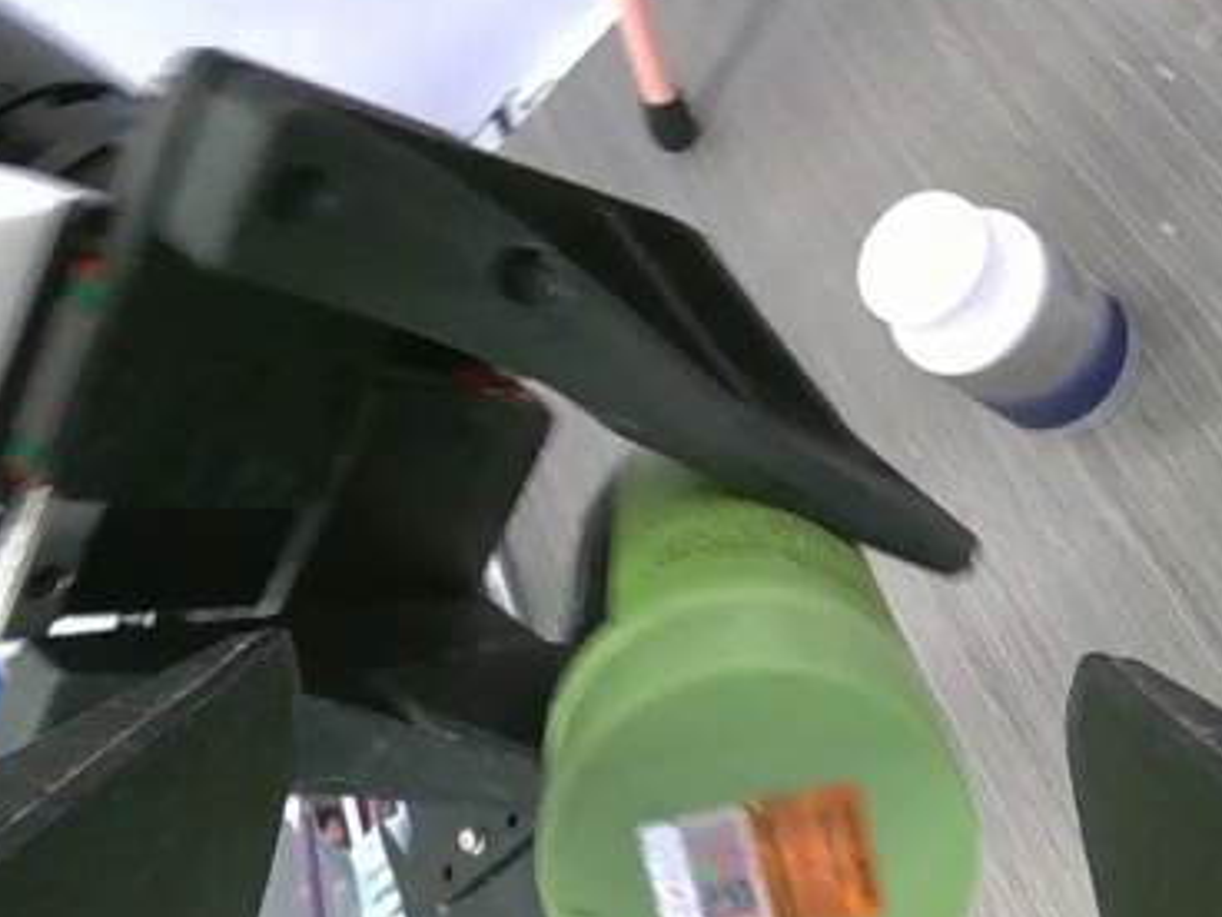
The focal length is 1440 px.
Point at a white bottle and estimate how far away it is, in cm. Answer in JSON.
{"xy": [997, 317], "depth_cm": 40.0}
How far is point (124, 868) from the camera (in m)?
0.108
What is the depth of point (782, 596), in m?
0.170
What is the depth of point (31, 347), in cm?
18.6
